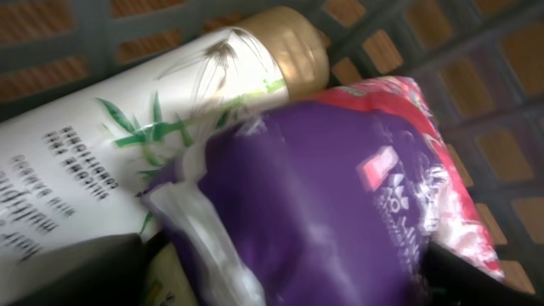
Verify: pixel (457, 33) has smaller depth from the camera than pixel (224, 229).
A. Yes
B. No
B
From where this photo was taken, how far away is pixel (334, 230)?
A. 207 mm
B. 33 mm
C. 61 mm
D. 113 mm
C
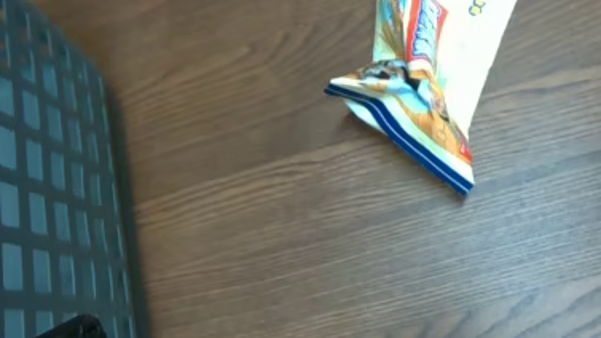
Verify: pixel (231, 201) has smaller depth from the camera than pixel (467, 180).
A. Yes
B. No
B
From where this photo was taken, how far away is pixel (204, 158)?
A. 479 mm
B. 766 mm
A
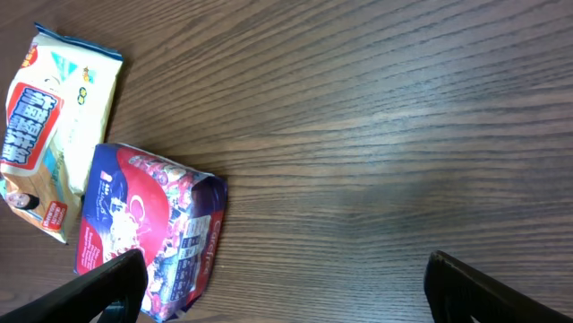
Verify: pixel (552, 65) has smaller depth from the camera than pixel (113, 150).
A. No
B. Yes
B
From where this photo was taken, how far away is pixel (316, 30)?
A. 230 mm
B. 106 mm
A
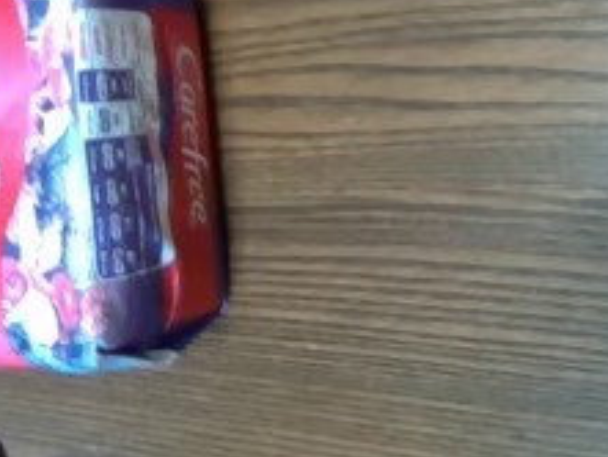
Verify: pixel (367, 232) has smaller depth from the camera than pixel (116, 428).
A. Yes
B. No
A
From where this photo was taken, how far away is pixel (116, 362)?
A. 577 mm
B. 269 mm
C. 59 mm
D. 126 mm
B
